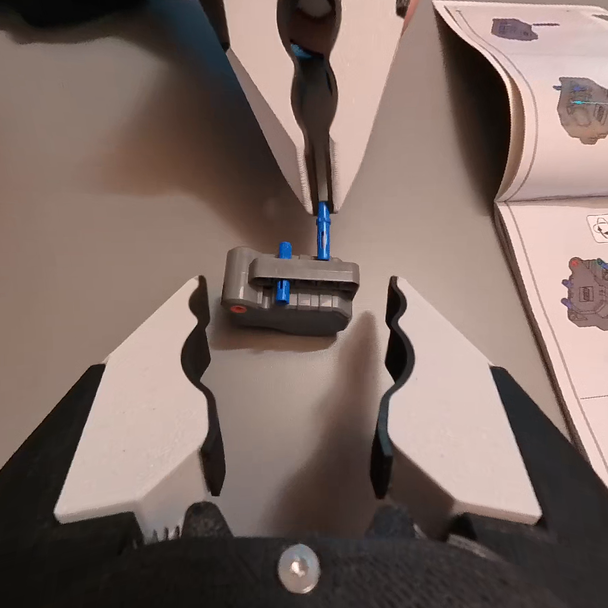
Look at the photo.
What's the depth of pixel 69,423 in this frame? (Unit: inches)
roughly 3 inches
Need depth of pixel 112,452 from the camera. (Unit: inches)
roughly 3 inches
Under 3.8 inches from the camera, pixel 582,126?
no
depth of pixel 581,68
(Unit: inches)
roughly 8 inches
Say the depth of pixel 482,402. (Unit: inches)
roughly 3 inches
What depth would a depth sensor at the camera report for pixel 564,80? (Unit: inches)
roughly 7 inches
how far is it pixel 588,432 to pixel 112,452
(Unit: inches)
roughly 7 inches
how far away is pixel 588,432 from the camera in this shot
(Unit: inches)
roughly 6 inches
